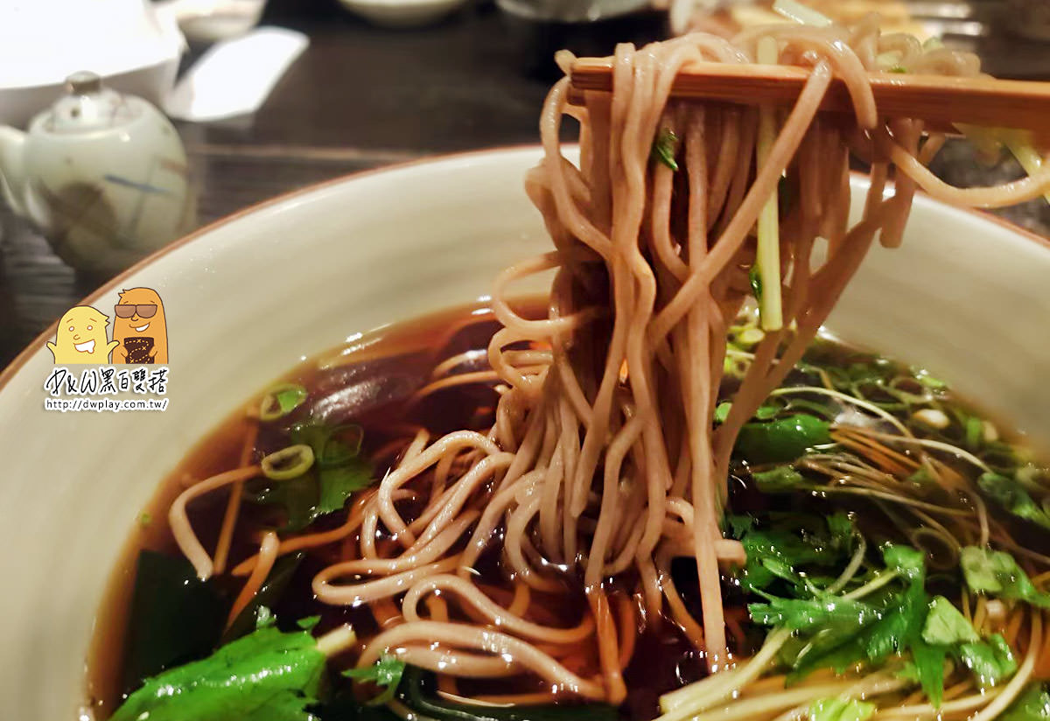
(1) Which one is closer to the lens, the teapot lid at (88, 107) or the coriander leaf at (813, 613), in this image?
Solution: coriander leaf
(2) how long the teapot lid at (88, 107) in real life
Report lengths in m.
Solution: 0.038
